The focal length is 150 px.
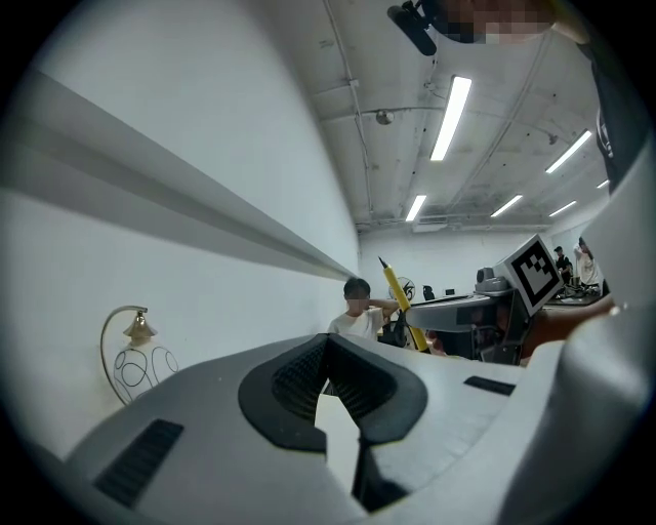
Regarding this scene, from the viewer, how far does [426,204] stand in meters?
3.558

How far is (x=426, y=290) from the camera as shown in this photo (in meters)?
3.041

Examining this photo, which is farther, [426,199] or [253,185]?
[426,199]

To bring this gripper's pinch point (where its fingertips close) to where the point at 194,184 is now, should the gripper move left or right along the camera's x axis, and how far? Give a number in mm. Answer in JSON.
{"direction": "left", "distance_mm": 373}

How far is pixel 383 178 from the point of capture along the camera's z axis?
107.35 inches

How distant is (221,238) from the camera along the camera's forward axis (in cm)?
51.7

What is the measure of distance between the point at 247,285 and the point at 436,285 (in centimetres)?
475.3

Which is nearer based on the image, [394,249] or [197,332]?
[197,332]

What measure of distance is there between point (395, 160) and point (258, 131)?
8.501 feet

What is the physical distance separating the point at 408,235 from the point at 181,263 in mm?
4961

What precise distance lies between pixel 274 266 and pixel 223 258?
0.327 meters

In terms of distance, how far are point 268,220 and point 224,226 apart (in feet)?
0.565

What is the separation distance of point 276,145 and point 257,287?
686 millimetres

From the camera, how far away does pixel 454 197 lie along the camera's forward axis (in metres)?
3.176

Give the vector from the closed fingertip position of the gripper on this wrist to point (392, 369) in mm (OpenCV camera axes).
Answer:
(22, -2, -50)

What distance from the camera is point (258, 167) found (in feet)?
1.646

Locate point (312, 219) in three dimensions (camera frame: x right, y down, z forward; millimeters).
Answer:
(-98, -266, 1019)

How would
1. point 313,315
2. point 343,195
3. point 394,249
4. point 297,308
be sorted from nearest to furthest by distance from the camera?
point 297,308
point 313,315
point 343,195
point 394,249

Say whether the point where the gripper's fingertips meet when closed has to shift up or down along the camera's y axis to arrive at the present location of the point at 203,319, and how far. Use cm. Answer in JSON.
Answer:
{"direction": "down", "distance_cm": 14.4}

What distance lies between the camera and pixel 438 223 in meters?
3.740

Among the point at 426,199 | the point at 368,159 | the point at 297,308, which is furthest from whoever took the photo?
the point at 426,199

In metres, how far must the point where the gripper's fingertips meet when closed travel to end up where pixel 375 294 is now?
4.510

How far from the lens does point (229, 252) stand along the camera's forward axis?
1.800 ft

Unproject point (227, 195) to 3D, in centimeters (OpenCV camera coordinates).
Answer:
(-30.0, -19.4, 40.1)

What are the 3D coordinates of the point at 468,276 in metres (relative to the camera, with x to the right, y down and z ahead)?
(4.164, 0.498, 3.578)

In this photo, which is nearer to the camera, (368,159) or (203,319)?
(203,319)

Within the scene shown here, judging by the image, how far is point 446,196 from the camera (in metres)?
3.173
